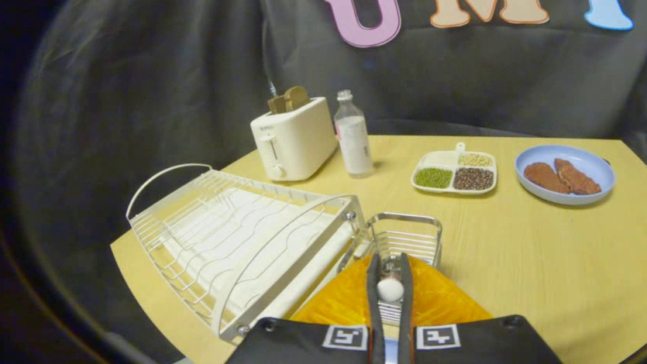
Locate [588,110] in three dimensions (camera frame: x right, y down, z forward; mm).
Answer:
(714, -216, 379)

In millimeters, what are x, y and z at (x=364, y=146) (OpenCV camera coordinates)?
(83, -83, 511)

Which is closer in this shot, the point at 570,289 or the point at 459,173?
the point at 570,289

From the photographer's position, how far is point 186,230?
51.9 cm

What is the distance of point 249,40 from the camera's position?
89.1 cm

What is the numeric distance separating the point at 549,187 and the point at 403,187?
27.1 cm

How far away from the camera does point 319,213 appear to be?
0.45 m

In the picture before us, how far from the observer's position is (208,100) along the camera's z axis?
0.86m

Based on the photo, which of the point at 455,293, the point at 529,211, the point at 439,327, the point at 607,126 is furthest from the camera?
the point at 607,126

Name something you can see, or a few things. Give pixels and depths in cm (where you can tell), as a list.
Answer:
- clear bottle [353,137]
- blue plate [566,175]: 28.6 cm
- small wire basket [405,235]
- white wire dish rack [241,242]
- spoon [390,289]: 10.5 cm
- white toaster [293,139]: 54.4 cm

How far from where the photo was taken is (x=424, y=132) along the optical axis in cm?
78.8

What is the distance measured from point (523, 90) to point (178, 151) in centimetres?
114.9

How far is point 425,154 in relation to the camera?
522 millimetres

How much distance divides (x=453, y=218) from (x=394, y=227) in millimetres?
92

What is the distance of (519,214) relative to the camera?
0.29 meters

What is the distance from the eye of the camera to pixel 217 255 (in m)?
0.41

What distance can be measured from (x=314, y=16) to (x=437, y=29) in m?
0.48

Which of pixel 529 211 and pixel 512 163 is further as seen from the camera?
pixel 512 163
